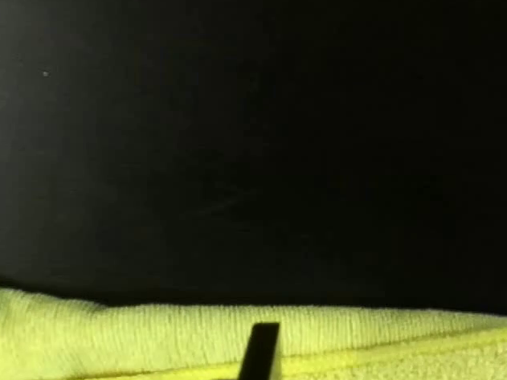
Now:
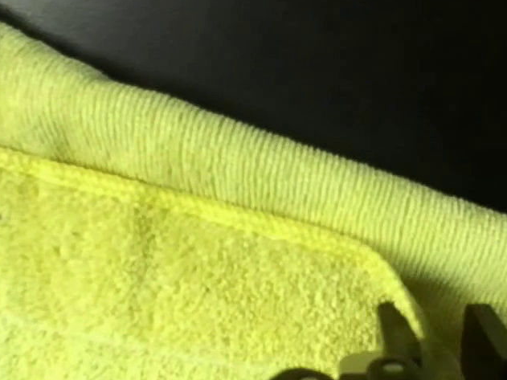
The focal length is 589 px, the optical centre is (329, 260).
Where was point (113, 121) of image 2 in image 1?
[117, 336]
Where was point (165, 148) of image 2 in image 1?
[164, 344]
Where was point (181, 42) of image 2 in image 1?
[153, 263]
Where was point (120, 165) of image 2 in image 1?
[126, 367]
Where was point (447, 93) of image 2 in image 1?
[352, 243]
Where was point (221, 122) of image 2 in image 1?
[199, 311]
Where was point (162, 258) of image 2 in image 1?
out of view
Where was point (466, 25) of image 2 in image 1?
[351, 197]
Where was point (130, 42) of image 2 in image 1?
[113, 274]
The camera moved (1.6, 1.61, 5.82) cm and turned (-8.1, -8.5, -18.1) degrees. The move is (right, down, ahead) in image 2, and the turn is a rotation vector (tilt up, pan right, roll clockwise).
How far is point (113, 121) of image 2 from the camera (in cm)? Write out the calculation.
In image 1: (117, 336)
Lens distortion: small
With the camera's turn undone = (117, 336) rotated by (8.1, 8.5, 18.1) degrees = (211, 199)
Disparity in x = 211 − 113 = 98 px
Pixels from centre = 211 − 329 = -118 px
Depth = (focal length × move right − pixels from centre × move ahead) / disparity = (589 × 1.6 − (-118) × 5.82) / 98 = (942.4 − (-686.76)) / 98 = 1629.16 / 98 = 16.6 cm
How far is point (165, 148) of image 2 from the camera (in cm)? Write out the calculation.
In image 1: (164, 344)
Lens distortion: small
With the camera's turn undone = (164, 344) rotated by (8.1, 8.5, 18.1) degrees = (250, 220)
Disparity in x = 250 − 165 = 85 px
Pixels from centre = 250 − 329 = -79 px
Depth = (focal length × move right − pixels from centre × move ahead) / disparity = (589 × 1.6 − (-79) × 5.82) / 85 = (942.4 − (-459.78)) / 85 = 1402.18 / 85 = 16.5 cm
